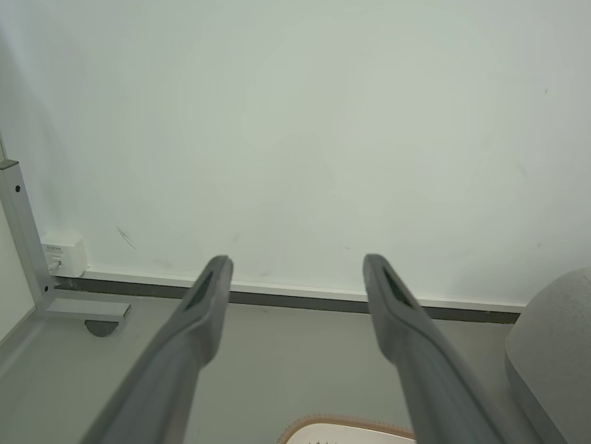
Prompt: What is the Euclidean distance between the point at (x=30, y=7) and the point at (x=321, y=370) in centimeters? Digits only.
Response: 90

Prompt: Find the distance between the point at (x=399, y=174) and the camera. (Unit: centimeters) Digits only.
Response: 72

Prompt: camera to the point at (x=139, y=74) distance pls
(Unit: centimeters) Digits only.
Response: 62

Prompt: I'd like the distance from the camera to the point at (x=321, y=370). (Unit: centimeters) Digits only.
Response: 70

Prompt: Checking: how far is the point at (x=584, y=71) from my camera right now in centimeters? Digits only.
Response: 64

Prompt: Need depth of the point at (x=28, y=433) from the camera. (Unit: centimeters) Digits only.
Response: 50

